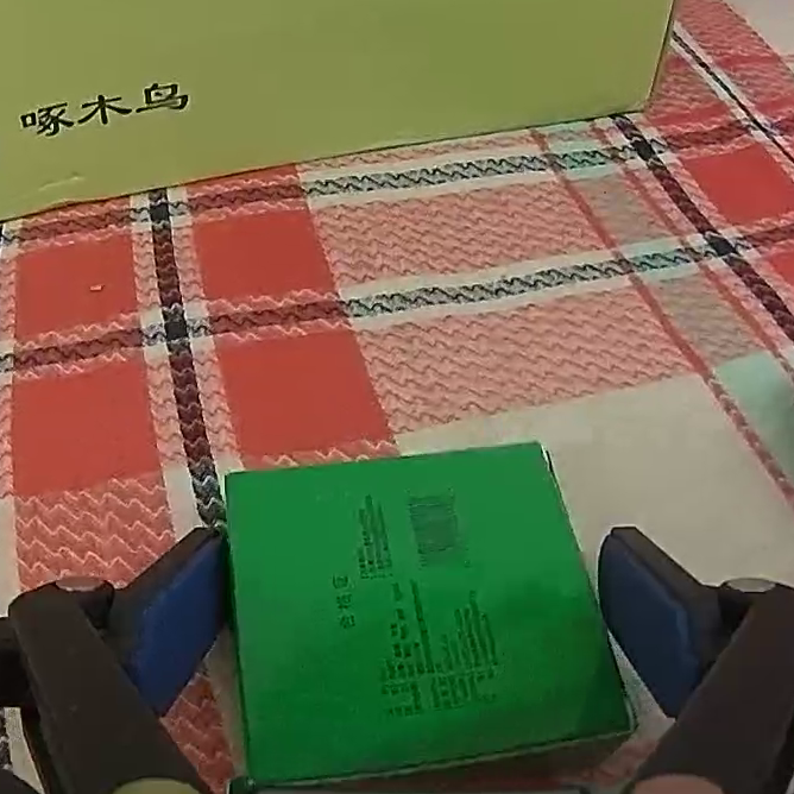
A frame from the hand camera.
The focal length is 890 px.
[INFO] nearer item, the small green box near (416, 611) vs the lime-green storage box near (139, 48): small green box
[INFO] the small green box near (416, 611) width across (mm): 56
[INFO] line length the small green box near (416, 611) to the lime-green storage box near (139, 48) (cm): 15.8
